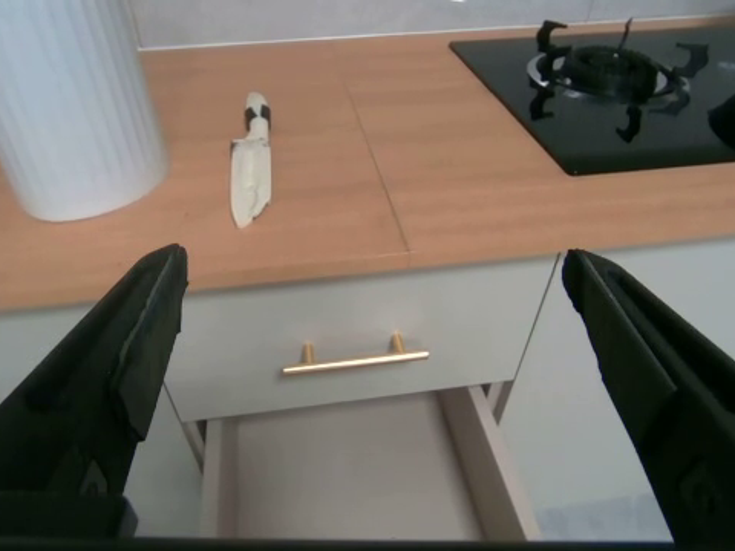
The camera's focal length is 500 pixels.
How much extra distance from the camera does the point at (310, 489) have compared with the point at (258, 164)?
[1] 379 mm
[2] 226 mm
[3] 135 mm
3

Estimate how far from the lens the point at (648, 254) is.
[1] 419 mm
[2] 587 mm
1

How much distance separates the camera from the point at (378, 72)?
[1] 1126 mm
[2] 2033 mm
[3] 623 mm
3

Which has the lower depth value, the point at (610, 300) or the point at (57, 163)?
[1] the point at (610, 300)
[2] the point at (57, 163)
1

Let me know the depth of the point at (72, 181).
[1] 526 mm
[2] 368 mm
2

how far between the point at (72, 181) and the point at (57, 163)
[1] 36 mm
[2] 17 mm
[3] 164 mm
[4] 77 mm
2

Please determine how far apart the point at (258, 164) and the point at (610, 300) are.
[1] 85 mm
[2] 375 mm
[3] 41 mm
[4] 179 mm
2

